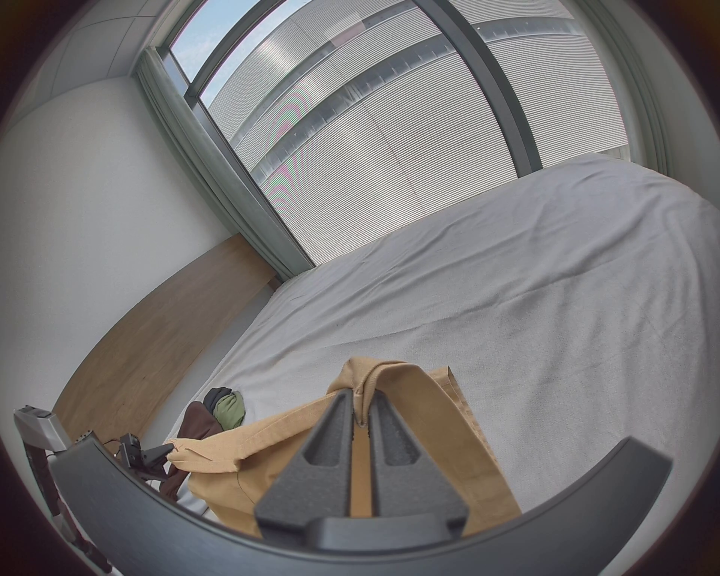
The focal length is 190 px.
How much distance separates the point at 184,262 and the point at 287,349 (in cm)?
91.8

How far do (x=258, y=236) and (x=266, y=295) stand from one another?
384 millimetres

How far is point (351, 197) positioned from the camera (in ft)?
3.361

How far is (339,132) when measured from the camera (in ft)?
2.743

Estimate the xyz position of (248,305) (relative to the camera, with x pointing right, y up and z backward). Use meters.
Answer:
(-0.671, -0.102, -1.075)

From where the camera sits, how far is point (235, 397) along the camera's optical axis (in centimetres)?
43.3

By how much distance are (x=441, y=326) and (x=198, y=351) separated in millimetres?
1049

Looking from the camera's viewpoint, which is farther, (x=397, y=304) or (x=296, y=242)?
(x=296, y=242)

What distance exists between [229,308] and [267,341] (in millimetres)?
491

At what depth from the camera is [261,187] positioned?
110.4 cm

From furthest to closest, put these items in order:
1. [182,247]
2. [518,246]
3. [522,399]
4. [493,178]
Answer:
[182,247]
[493,178]
[518,246]
[522,399]

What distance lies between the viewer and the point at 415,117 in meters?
0.722

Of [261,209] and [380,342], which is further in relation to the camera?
[261,209]

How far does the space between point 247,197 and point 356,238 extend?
70.6cm

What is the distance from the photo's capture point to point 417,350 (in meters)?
0.303

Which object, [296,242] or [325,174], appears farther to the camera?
[296,242]

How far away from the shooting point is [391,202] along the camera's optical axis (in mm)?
991

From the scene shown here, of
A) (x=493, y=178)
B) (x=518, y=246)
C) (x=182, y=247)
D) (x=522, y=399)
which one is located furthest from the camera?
(x=182, y=247)

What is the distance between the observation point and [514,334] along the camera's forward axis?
221mm

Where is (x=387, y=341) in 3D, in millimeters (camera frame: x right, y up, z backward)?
(52, -100, -356)

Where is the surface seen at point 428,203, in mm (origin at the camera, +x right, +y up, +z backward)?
(364, 446, -945)

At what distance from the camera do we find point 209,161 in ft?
2.786

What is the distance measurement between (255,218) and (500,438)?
132.3 cm
